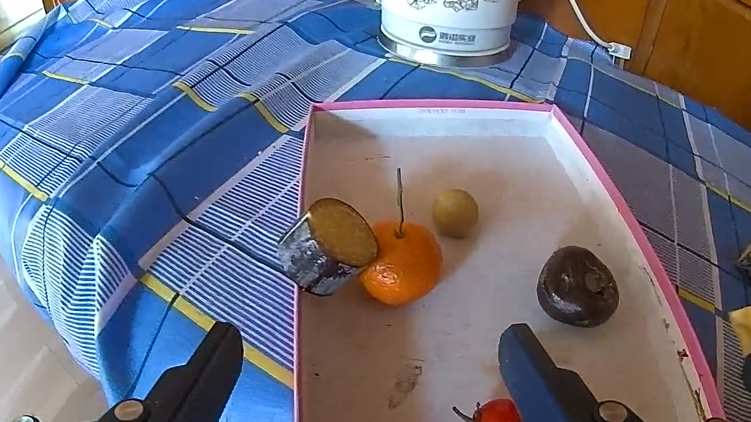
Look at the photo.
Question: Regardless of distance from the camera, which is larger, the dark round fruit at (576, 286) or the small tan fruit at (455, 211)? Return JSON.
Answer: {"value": "dark round fruit"}

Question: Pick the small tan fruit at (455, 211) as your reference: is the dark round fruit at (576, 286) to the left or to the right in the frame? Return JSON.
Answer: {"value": "right"}

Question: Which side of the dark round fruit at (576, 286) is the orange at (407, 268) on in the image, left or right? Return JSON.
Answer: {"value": "left"}

